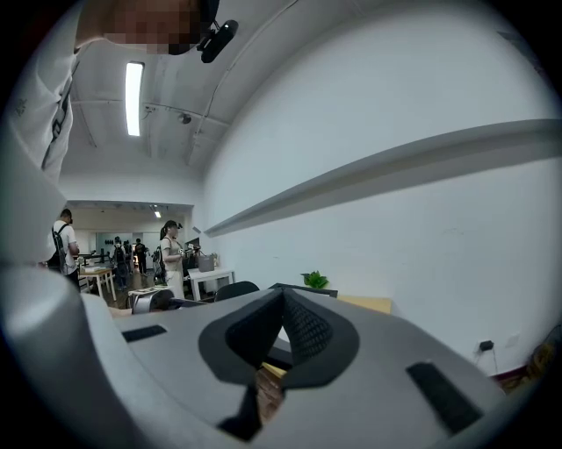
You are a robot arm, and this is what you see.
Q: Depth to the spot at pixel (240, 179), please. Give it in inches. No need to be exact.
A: 61 inches
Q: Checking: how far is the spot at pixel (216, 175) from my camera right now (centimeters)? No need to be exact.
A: 234 centimeters
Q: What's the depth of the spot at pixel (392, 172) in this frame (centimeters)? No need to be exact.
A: 60 centimeters
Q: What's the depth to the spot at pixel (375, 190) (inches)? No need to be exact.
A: 27 inches
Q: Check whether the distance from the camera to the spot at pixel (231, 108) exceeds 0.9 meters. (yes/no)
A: yes
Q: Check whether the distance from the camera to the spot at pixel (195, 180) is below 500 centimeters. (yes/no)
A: yes
